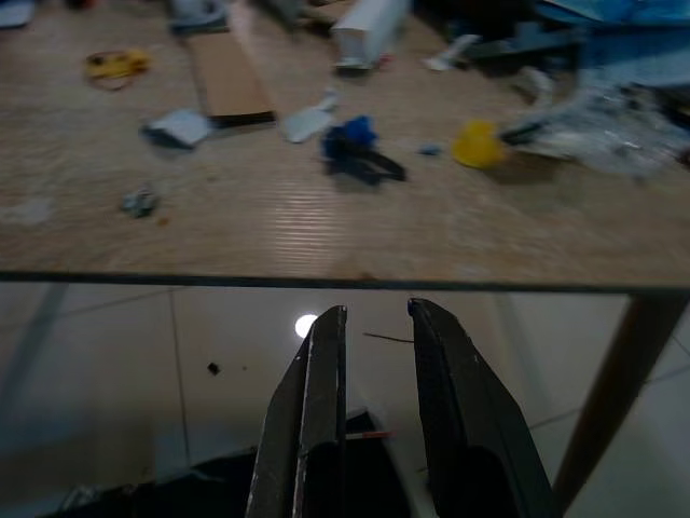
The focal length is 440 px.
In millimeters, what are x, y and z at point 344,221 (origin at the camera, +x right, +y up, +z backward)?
(2, 22, -271)

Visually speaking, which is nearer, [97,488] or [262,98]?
[262,98]

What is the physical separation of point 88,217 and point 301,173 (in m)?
0.13

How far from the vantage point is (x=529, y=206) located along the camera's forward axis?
11.16 inches

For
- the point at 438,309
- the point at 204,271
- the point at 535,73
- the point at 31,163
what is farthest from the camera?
the point at 535,73

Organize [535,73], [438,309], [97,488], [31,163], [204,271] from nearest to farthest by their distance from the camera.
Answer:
[438,309] < [204,271] < [31,163] < [535,73] < [97,488]

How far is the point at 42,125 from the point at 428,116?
0.969 ft

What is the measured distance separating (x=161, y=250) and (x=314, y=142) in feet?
0.45

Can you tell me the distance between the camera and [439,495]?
7.8 centimetres

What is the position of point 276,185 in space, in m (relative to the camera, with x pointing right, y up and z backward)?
(-0.043, 0.048, -0.292)

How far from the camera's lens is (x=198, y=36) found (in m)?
0.43

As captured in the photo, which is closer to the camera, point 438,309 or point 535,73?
point 438,309

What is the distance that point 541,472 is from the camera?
0.216ft

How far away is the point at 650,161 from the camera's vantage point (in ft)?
0.97

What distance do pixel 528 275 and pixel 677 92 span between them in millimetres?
221

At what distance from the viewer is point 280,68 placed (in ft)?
1.29

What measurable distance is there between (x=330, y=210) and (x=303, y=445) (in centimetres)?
21.5

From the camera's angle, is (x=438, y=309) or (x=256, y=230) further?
(x=256, y=230)

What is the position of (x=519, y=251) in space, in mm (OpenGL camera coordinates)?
(104, 3, -257)

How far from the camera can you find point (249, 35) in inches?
17.19

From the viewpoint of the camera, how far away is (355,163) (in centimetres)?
30.9

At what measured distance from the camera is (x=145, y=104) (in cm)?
35.6

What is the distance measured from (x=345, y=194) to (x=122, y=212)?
139mm
